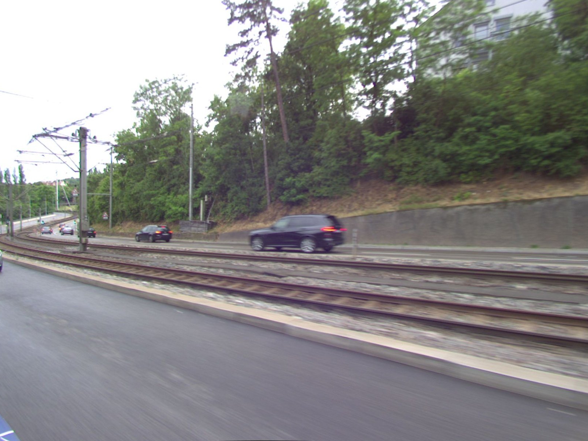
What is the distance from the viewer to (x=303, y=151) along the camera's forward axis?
28415 mm

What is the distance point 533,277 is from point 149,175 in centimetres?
3867

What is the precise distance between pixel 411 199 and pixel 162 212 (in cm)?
2633

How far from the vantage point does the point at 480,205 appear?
18683 mm

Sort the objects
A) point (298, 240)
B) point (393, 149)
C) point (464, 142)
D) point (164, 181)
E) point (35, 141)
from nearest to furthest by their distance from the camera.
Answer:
point (298, 240)
point (35, 141)
point (464, 142)
point (393, 149)
point (164, 181)

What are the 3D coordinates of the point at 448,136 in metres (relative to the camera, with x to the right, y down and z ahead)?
(9.38, -4.99, 23.14)

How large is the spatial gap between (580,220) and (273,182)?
1900 centimetres

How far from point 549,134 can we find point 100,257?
74.9ft

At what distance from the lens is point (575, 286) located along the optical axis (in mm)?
7861

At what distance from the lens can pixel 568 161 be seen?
18.4 metres

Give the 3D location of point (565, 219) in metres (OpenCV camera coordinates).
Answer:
(11.78, -0.06, 16.93)

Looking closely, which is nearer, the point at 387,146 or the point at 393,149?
the point at 393,149

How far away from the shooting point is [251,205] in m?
29.5

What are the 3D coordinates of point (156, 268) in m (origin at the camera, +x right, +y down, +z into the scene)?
(-5.26, 1.78, 13.65)

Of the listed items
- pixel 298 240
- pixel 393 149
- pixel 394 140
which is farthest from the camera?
pixel 394 140

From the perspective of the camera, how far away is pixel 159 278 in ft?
38.8

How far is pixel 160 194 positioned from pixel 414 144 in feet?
85.7

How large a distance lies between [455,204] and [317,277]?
12.8 m

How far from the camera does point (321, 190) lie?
86.3ft

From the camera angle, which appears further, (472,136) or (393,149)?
(393,149)

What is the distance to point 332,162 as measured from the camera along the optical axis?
25239mm

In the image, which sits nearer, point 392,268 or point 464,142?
point 392,268

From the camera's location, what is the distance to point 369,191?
24.7 metres
